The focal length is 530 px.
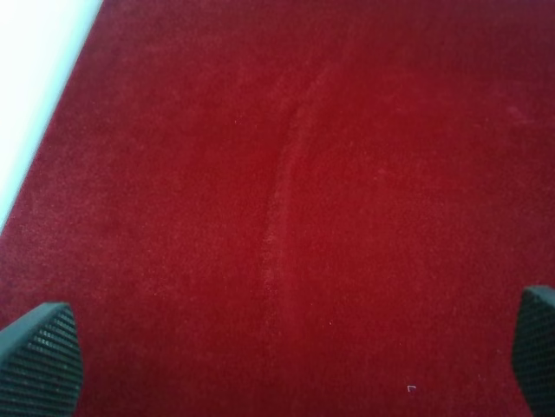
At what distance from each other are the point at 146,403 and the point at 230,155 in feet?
0.689

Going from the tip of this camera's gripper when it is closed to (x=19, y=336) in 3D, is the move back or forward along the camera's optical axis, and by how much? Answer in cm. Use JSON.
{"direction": "back", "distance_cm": 2.1}

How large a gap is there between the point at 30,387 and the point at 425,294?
32.2cm

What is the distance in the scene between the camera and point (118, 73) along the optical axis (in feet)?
1.702

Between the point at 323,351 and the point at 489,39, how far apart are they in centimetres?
36.4

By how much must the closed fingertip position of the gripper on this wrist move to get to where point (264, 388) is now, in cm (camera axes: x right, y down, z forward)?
(-1.4, 8.9, 22.8)

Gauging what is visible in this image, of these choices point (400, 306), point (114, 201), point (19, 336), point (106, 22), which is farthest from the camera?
point (106, 22)

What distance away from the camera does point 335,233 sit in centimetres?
41.3

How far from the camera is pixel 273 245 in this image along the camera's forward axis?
407 millimetres

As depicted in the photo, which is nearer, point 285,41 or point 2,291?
point 2,291

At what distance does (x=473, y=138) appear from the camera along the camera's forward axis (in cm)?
46.3

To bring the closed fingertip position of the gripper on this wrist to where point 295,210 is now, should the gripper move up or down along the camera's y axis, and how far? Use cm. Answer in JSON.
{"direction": "up", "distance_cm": 2.7}

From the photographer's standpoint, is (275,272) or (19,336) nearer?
(19,336)

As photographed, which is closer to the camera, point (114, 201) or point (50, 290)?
point (50, 290)

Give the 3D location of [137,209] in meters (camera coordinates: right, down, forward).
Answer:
(-0.115, 0.000, 0.429)

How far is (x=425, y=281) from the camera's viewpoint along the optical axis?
389mm

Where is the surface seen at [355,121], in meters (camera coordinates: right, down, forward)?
(0.067, -0.080, 0.477)

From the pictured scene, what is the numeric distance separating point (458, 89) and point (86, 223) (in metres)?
0.350

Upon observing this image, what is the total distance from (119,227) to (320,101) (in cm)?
21.3

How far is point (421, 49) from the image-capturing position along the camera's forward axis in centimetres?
52.7

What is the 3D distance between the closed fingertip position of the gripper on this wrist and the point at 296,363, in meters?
0.248

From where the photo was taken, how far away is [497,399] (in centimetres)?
34.2

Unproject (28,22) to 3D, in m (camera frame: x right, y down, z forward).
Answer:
(-0.223, -0.166, 0.473)

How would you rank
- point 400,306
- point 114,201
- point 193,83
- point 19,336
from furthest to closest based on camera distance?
1. point 193,83
2. point 114,201
3. point 400,306
4. point 19,336

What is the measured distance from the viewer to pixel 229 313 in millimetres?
377

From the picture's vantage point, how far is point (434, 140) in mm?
462

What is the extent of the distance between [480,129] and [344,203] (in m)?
0.145
